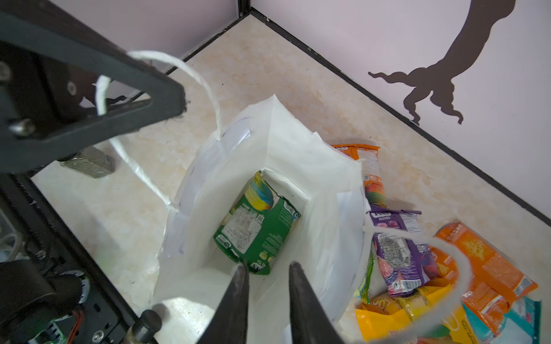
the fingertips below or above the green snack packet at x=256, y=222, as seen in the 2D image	Below
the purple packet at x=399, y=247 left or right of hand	Right
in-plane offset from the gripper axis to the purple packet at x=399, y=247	Right 0.257 m and down 0.214 m
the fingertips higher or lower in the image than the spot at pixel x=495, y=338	Higher
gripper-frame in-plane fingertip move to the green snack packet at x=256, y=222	Left 0.018 m and down 0.172 m
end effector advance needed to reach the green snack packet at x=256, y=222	0.219 m
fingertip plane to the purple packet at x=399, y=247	0.199 m
